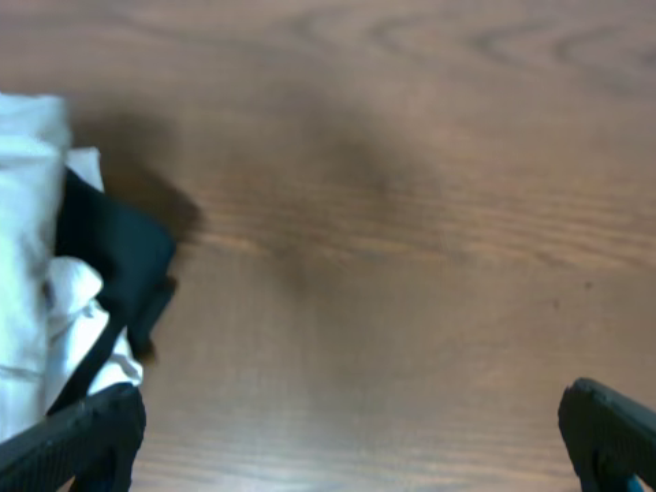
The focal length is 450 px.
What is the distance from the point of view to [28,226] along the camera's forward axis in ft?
0.721

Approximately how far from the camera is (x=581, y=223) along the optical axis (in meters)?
0.410

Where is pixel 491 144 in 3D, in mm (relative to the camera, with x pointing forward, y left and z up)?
(432, -163, 101)

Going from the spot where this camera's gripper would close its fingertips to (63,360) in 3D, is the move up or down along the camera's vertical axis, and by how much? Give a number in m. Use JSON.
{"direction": "down", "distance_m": 0.031}

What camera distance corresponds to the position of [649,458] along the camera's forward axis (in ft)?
0.216

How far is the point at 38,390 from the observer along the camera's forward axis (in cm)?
22.4

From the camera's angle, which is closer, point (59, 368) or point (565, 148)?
point (59, 368)

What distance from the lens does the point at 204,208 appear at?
0.405m

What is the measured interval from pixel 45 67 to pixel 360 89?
0.306 meters

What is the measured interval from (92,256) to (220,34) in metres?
0.284

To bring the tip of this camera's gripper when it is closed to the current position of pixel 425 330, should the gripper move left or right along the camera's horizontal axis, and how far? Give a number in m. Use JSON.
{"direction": "right", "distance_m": 0.079}

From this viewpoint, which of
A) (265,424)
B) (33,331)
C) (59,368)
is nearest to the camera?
(33,331)

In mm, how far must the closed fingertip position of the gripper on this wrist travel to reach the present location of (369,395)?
281

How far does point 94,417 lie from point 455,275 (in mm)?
350

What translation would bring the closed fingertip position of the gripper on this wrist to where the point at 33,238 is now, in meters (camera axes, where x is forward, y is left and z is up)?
(0.127, 0.147, 0.037)

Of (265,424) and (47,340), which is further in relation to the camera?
(265,424)

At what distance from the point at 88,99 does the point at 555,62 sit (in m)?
0.480

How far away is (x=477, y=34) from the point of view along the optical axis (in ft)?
1.548

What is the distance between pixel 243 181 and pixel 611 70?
1.352 feet

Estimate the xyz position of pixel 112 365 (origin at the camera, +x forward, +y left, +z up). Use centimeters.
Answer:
(31.3, 14.8, -8.2)

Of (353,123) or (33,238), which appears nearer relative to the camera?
(33,238)

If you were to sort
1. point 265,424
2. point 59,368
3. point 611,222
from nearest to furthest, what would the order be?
point 59,368, point 265,424, point 611,222

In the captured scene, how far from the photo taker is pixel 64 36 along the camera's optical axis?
45.5 cm

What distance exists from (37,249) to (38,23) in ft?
1.171

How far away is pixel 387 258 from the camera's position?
395 millimetres

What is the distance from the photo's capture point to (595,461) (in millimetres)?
80

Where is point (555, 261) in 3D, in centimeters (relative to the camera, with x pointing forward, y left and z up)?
(39.8, -21.1, -1.5)
